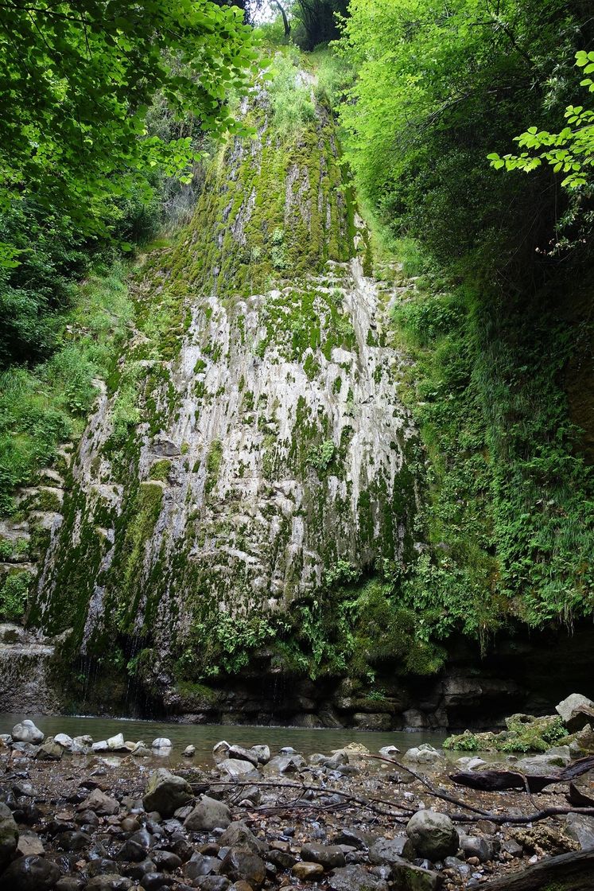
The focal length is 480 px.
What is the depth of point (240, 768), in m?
4.074
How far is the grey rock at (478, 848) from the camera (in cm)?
237.2
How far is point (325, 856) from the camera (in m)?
2.266
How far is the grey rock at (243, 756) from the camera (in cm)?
457.8
